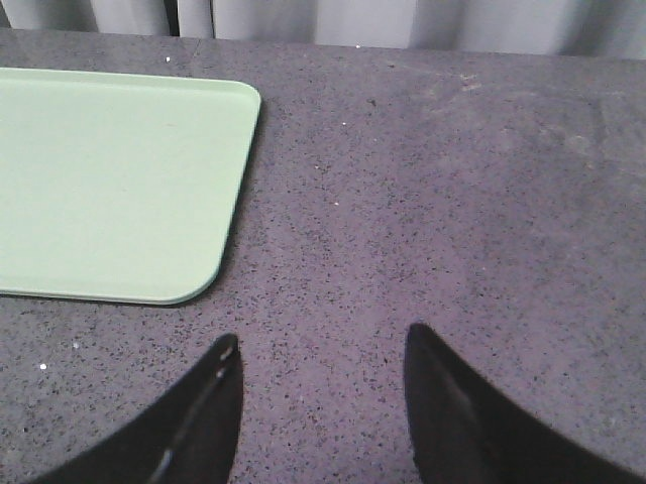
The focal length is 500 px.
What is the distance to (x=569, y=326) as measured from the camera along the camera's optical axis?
0.340 metres

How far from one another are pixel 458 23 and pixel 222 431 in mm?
597

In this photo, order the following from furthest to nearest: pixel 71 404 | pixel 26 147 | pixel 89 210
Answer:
pixel 26 147, pixel 89 210, pixel 71 404

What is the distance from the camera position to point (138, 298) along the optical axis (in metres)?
0.335

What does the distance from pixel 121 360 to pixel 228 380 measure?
0.840 feet

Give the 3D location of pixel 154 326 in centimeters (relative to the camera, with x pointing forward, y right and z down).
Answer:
(33.5, -11.1, 6.4)

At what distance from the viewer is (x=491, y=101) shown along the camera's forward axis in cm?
51.7

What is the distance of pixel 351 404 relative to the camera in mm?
302

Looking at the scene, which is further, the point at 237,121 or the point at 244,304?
the point at 237,121

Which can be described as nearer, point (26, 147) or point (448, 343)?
point (448, 343)

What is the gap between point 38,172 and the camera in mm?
420

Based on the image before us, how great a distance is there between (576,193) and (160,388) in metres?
0.362

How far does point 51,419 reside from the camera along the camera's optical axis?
294 millimetres

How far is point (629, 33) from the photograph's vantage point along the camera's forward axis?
1.893ft

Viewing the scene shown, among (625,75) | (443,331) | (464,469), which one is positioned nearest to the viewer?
(464,469)

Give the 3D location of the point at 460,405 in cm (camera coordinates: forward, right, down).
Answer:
(7.9, 2.2, 2.8)

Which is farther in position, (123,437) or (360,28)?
(360,28)

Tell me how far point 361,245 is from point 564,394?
167 millimetres

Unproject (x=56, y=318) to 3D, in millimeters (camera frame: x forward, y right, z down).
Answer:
(338, -178, 59)

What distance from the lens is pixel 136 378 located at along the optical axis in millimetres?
311

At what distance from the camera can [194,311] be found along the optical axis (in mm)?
344

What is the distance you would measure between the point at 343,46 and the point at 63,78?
306 millimetres

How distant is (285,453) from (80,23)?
1.914 ft
